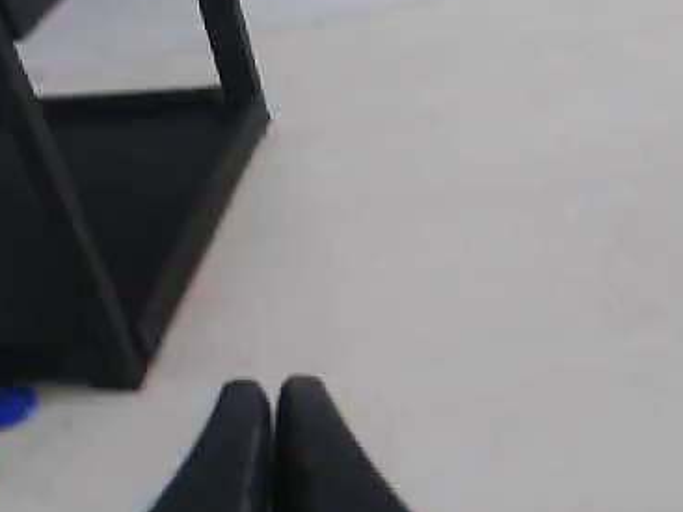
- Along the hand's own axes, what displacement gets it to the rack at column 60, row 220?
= 8.4 centimeters left, 6.4 centimeters down and 24.1 centimeters forward
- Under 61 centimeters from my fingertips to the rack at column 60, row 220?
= yes
